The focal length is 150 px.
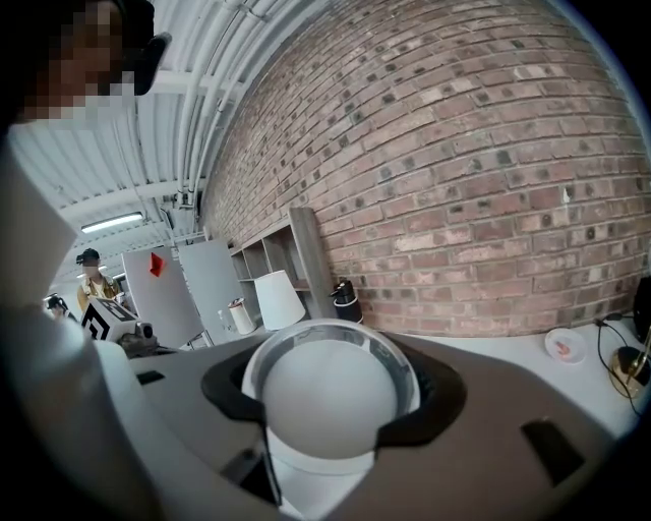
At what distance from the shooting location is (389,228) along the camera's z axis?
1.557 ft

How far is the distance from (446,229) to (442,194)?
9.6cm

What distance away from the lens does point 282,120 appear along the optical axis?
629mm

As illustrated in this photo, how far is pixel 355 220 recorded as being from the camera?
54.4 cm

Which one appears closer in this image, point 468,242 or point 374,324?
point 468,242

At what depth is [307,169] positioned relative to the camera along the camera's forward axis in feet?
2.031

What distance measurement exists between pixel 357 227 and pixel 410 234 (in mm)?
189

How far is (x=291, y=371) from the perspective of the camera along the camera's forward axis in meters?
0.087

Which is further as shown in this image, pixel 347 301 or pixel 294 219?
pixel 294 219

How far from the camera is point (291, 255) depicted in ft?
2.683

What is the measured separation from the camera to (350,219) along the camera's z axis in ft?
1.825

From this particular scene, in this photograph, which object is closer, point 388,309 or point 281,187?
point 388,309

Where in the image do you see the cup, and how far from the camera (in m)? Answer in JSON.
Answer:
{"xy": [331, 398], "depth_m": 0.076}

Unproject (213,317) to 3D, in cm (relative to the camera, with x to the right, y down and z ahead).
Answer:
(-110.3, 56.1, 122.2)

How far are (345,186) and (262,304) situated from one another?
50.8 centimetres

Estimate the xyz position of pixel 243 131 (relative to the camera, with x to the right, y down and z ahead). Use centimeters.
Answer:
(-64.9, -98.4, 89.1)

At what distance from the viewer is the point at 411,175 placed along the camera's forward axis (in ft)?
1.260

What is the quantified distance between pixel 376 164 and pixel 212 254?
5.169 feet
